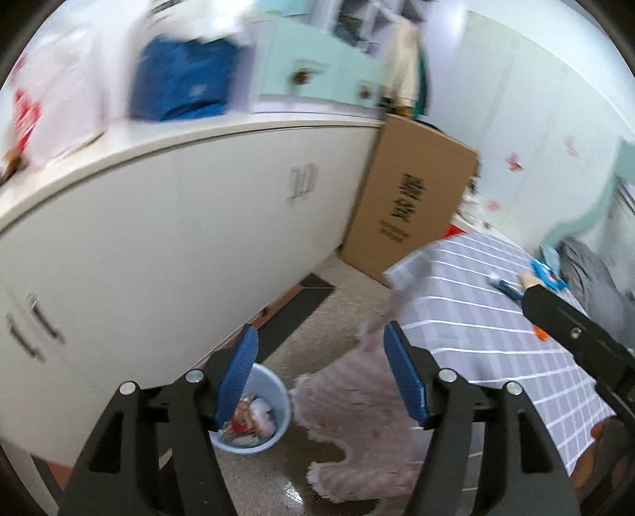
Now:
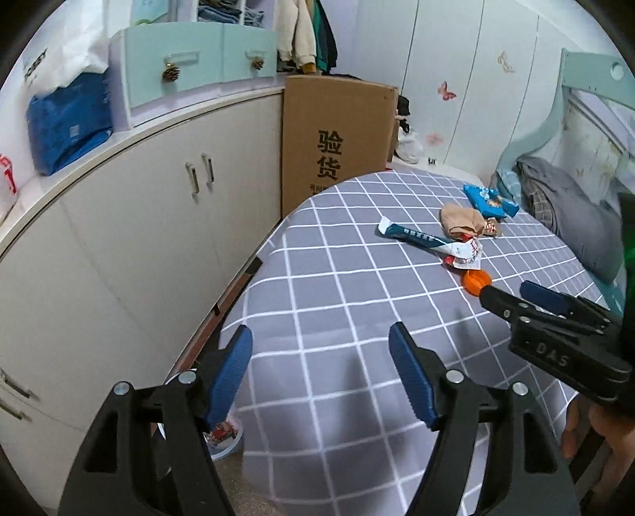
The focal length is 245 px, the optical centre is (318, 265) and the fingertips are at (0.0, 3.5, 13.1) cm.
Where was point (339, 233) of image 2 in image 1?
[467, 276]
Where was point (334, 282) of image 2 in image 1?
[473, 310]
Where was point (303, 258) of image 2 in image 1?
[452, 289]
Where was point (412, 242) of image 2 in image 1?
[507, 294]
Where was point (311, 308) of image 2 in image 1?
[465, 324]
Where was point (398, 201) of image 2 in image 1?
[495, 262]
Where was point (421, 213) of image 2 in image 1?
[508, 274]
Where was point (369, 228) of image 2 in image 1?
[482, 277]
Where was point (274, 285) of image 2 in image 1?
[442, 303]
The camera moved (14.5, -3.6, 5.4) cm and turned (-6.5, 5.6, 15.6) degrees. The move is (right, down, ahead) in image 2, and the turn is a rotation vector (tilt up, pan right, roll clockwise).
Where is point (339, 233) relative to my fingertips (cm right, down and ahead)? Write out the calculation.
Same point in image 1: (467, 276)
Lens distortion: too large to triangulate
Depth by eye ≈ 25.0 cm
Right of the camera = (x - centre x) * depth / focal length = (339 - 318) * 25.0 / 245 = 2.1 cm
Down from the camera = (y - centre y) * depth / focal length = (233 - 265) * 25.0 / 245 = -3.3 cm
From the fingertips = (right, down, depth) - fingertips = (2.1, -3.3, 25.0) - (0.0, 3.5, 13.1) = (2.1, -6.8, 11.9) cm
Between the fingers? no
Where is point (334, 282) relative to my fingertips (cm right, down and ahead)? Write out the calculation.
Same point in image 1: (473, 310)
Lens distortion: too large to triangulate
Depth by eye ≈ 20.5 cm
Right of the camera = (x - centre x) * depth / focal length = (334 - 318) * 20.5 / 245 = 1.3 cm
Down from the camera = (y - centre y) * depth / focal length = (282 - 265) * 20.5 / 245 = 1.4 cm
From the fingertips = (right, down, depth) - fingertips = (1.3, 1.4, 20.5) - (0.0, 3.5, 13.1) = (1.3, -2.1, 7.4) cm
Between the fingers? no
